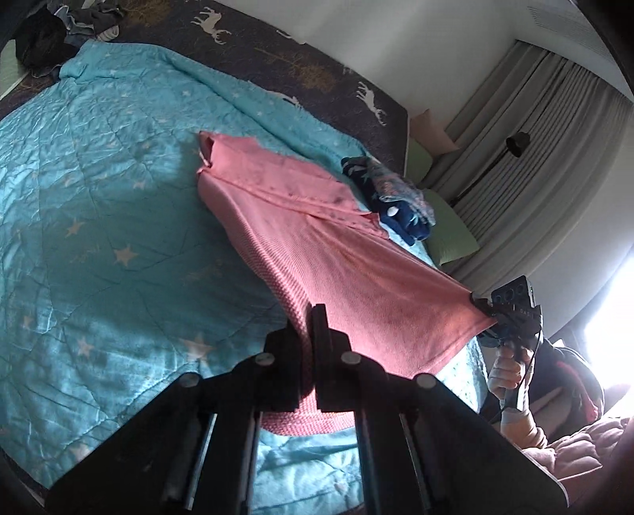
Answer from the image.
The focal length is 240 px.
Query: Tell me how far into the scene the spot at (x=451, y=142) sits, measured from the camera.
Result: About 128 cm.
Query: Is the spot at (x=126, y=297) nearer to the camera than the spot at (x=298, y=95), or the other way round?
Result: The spot at (x=126, y=297).
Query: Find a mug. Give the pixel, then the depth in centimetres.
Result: No mug in this image.
